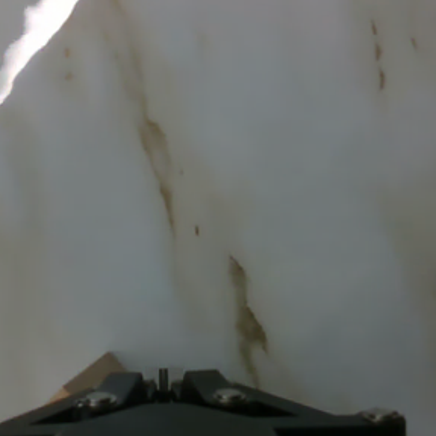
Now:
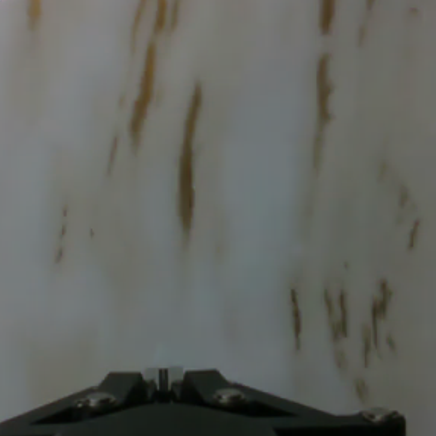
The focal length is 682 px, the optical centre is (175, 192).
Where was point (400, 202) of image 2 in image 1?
out of view
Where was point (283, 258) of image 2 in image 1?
out of view
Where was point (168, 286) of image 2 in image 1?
out of view
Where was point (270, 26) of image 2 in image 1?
out of view
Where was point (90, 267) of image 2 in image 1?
[426, 83]
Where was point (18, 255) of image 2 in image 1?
[335, 94]
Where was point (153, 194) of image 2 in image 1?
out of view
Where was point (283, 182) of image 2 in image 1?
out of view
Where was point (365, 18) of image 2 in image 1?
out of view
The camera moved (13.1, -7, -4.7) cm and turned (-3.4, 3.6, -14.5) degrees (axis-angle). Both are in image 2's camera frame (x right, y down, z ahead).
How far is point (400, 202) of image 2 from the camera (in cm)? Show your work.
Match in image 1: out of view, so can't triangulate
Depth ≈ 30.4 cm
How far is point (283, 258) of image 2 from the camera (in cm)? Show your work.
Match in image 1: out of view, so can't triangulate
Depth ≈ 30.9 cm
